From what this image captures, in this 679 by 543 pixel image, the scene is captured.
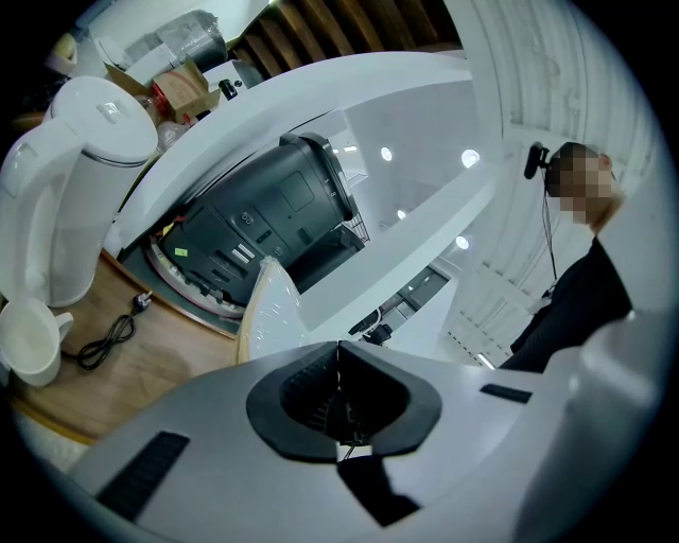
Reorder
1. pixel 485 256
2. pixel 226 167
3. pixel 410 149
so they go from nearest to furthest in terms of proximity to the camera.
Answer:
pixel 226 167 < pixel 485 256 < pixel 410 149

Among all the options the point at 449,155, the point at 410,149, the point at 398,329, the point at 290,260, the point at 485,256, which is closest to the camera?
the point at 290,260

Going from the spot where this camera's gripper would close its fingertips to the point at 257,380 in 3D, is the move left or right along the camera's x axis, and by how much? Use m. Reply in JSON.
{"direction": "left", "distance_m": 0.045}

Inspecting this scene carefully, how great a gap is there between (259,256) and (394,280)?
2.270 ft

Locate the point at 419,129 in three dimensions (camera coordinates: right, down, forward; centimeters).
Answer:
(180.7, -307.2, 266.6)

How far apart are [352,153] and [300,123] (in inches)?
154.78

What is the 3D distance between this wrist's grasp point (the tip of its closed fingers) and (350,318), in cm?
71.6

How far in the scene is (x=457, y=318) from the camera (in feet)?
10.707

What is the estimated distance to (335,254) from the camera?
3.865ft

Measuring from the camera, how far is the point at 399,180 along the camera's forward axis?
4234 mm

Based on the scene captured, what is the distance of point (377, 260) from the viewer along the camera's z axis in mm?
801

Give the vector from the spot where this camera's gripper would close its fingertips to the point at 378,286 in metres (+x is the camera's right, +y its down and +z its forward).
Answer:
(0.185, 0.039, 0.644)

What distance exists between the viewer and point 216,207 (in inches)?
21.86

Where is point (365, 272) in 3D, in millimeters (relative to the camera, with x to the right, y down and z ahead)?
(136, 21, 788)

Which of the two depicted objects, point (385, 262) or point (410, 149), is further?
point (410, 149)

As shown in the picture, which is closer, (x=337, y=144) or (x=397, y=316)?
(x=337, y=144)

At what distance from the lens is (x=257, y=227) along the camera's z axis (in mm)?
674

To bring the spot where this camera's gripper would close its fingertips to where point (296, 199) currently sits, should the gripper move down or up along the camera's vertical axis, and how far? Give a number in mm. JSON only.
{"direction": "up", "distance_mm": 368}

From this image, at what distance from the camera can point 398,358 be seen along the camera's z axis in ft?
0.256

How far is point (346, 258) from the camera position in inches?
45.05

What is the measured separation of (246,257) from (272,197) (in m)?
0.311

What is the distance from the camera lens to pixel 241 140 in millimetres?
558

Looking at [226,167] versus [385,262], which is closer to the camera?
[385,262]

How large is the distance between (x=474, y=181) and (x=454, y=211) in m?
0.405

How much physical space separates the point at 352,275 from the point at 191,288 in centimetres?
81.1

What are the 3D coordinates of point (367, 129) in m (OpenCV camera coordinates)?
(0.841, -3.957, 3.704)

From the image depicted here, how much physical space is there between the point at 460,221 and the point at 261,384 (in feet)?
3.771
